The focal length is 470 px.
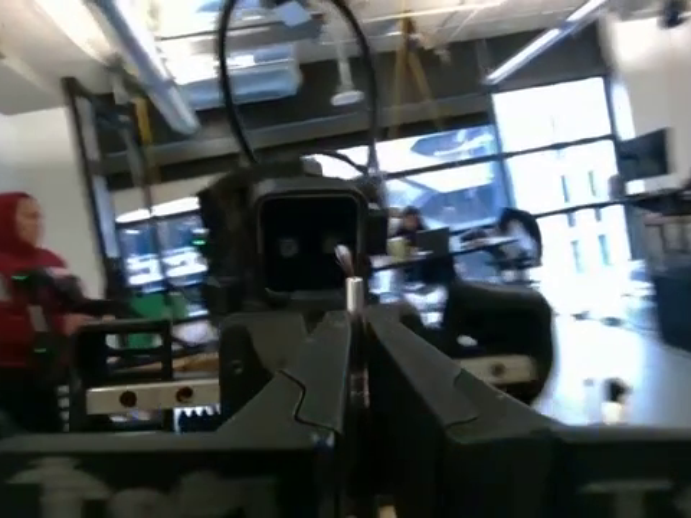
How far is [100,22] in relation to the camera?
2.85 m

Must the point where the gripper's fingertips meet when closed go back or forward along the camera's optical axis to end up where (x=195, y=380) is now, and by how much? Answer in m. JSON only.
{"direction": "forward", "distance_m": 0.063}

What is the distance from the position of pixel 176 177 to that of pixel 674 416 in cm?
395.9

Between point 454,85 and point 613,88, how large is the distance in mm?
1405

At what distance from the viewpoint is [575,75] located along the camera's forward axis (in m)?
4.61

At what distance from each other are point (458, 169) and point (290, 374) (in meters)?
4.86

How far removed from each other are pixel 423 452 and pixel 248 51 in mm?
4285

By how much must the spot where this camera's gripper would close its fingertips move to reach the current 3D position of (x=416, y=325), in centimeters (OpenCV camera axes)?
(2.2, 0.7, 6.5)

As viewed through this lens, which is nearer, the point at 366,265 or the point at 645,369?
the point at 366,265

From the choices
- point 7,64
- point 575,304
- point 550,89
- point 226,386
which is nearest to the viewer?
point 226,386

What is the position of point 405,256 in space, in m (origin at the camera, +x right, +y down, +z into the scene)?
(0.490, -0.019, 3.937)

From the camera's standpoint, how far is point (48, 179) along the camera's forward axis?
3727mm

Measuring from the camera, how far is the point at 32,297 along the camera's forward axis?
5.061 ft

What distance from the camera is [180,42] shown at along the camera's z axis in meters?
3.70

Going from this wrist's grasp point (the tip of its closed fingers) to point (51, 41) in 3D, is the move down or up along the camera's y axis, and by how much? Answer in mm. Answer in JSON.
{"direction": "up", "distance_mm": 1637}

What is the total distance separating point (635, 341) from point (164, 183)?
3.94 m

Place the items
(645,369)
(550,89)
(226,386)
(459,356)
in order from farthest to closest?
(550,89) > (645,369) > (459,356) > (226,386)

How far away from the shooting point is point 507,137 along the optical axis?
4681 mm

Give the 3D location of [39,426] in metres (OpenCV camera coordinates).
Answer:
(-1.060, 0.582, 1.560)

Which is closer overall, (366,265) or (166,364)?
(166,364)

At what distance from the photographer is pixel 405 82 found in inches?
180.69

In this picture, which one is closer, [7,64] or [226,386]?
[226,386]

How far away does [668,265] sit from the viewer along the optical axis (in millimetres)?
3143

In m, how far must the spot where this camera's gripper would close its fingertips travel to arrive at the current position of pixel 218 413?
0.09

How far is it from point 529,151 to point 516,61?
2.896 ft

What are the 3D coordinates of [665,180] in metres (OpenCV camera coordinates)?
(2.410, -0.591, 3.632)

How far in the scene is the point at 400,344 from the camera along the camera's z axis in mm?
86
